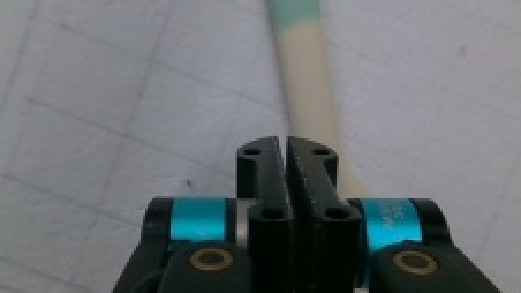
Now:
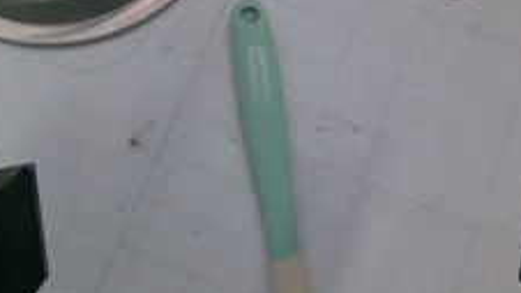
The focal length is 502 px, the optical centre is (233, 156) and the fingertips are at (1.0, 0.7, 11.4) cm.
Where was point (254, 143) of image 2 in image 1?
out of view
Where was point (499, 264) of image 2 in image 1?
out of view
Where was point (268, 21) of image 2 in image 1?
out of view
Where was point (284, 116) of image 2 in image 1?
out of view
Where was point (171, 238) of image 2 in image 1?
[117, 3]
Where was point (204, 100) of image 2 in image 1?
out of view
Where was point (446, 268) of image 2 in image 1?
out of view
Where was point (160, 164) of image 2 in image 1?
out of view
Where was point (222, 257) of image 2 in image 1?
[198, 30]
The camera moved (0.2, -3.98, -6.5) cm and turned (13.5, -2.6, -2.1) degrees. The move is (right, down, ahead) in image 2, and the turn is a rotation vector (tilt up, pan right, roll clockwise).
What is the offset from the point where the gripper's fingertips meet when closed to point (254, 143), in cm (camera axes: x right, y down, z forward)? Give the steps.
Match in image 1: out of view, so can't triangulate
Depth ≈ 19.6 cm
Right of the camera = (x − centre x) × depth ÷ focal length = (254 − 233) × 19.6 ÷ 502 = 0.8 cm
Down from the camera = (y − centre y) × depth ÷ focal length = (143 − 156) × 19.6 ÷ 502 = -0.5 cm
Offset = (right, down, depth) − fingertips = (0.8, -0.5, 19.6) − (1.0, 0.7, 11.4) = (-0.2, -1.2, 8.2) cm
Between the fingers? no
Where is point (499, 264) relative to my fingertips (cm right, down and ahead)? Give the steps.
Match in image 1: out of view, so can't triangulate
Depth ≈ 18.9 cm
Right of the camera = (x − centre x) × depth ÷ focal length = (499 − 233) × 18.9 ÷ 502 = 10.0 cm
Down from the camera = (y − centre y) × depth ÷ focal length = (264 − 156) × 18.9 ÷ 502 = 4.1 cm
Offset = (right, down, depth) − fingertips = (10.0, 4.1, 18.9) − (1.0, 0.7, 11.4) = (9.0, 3.4, 7.5) cm
Between the fingers? no
